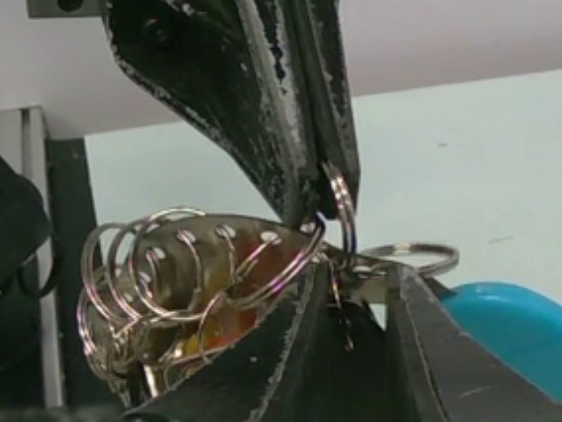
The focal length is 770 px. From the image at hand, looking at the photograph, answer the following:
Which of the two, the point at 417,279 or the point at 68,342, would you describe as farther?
the point at 68,342

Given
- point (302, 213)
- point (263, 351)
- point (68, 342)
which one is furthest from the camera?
point (68, 342)

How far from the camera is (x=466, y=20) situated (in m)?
0.83

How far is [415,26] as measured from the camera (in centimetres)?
82.2

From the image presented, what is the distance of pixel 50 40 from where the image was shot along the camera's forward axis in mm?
743

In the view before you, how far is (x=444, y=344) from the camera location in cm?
10.0

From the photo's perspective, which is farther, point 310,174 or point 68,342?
point 68,342

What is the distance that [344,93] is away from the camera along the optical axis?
15.1 centimetres

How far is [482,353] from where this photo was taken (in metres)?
0.10

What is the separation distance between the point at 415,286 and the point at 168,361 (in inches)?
2.72

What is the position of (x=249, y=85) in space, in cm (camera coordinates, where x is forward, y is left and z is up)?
(15.9, 0.6, 2.6)

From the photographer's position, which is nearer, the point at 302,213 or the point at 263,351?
the point at 263,351

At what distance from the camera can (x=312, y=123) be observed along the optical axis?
15.1 centimetres

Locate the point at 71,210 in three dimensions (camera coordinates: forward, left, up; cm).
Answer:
(66.2, 17.2, 0.1)

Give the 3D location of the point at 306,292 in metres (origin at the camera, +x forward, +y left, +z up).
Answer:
(0.126, -0.004, -0.013)

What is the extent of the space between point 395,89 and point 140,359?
2.390 ft

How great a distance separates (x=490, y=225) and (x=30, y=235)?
0.36m

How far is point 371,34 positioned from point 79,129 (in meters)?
0.32

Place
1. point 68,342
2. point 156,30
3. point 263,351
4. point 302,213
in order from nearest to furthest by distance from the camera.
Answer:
point 263,351 → point 302,213 → point 156,30 → point 68,342

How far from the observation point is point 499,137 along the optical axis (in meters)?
0.74

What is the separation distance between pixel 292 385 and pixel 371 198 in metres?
0.58

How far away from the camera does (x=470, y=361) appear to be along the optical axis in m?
0.09

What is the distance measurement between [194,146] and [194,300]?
564 mm
